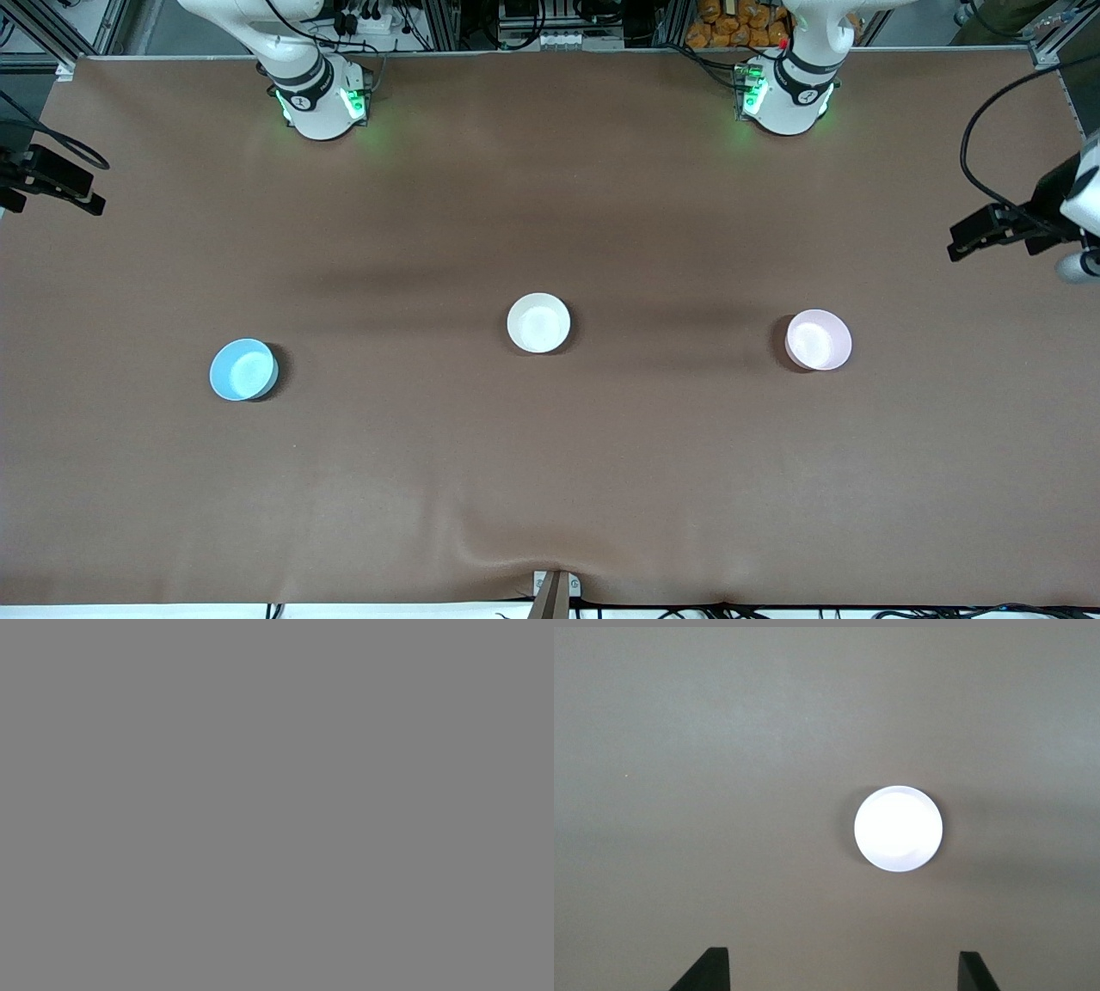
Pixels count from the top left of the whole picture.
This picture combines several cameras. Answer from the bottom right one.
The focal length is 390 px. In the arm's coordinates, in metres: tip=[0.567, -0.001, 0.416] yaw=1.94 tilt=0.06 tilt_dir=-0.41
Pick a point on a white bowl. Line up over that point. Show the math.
White bowl: at (898, 828)
Spot straight below the gripper: (874, 831)
Offset right in the picture ≈ 0.035 m
Offset up in the picture ≈ 0.005 m
Picture right, in the arm's axes = (cos(yaw), sin(yaw)) = (cos(1.94), sin(1.94)) = (-0.361, 0.933)
Picture up, in the arm's axes = (-sin(yaw), cos(yaw)) = (-0.933, -0.361)
Move = offset right × picture right + offset up × picture up = 0.035 × (-0.361, 0.933) + 0.005 × (-0.933, -0.361) = (-0.017, 0.031) m
New position = tip + move = (0.567, -0.001) + (-0.017, 0.031) = (0.550, 0.030) m
Distance to move = √((-0.017)² + 0.031²) = 0.035 m
Lined up before moving (within 0.02 m)? 0.035 ≥ 0.02, so no
